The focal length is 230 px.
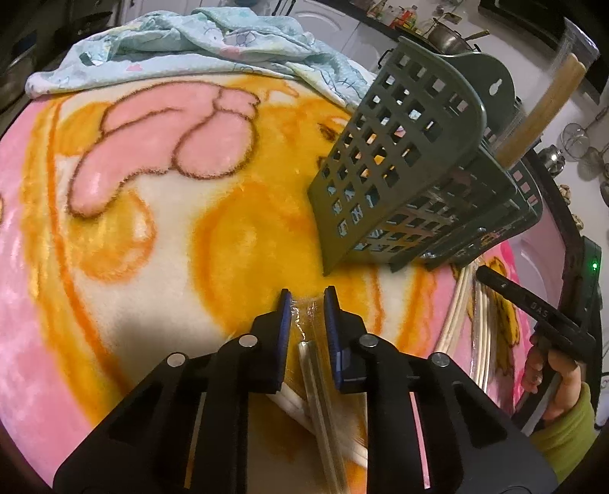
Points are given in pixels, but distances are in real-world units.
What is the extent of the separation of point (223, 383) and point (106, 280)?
0.08 meters

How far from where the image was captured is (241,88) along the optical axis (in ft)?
0.65

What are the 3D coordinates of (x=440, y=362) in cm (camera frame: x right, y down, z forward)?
(4.6, 4.1, 6.2)

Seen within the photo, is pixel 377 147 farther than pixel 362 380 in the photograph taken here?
Yes

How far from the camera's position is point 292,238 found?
5.56 inches

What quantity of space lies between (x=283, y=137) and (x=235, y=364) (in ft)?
0.57

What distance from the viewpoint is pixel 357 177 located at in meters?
0.12

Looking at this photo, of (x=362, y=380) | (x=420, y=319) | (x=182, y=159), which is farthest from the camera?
(x=420, y=319)

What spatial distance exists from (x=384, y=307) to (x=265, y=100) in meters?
0.22

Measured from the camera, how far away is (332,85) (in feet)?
0.83

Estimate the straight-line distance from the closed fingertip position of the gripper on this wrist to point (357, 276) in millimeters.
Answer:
41

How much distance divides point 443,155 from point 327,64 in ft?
1.03

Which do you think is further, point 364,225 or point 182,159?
point 182,159

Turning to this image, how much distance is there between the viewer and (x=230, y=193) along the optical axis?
0.14 m

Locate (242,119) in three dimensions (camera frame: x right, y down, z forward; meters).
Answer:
(-0.053, -0.104, 0.175)

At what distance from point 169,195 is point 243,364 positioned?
0.339 ft

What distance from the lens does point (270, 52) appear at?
0.705 ft

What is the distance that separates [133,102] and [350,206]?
20.2 centimetres

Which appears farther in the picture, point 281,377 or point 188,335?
point 188,335

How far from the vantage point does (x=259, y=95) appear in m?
0.20

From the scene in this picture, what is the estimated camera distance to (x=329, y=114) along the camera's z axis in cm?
23.7

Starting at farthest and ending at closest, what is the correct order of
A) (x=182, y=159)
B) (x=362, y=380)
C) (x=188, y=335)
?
(x=182, y=159), (x=188, y=335), (x=362, y=380)

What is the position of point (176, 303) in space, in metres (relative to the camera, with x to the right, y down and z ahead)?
(-0.061, 0.029, 0.097)

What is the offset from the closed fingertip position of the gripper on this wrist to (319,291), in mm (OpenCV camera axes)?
(9, -6, 2)

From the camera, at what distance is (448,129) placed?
0.06 metres

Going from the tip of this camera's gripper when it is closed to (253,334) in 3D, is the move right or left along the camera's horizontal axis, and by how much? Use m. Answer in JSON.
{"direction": "left", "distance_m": 0.019}

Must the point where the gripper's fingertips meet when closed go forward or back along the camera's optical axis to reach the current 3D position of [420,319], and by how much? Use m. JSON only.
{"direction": "forward", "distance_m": 0.025}
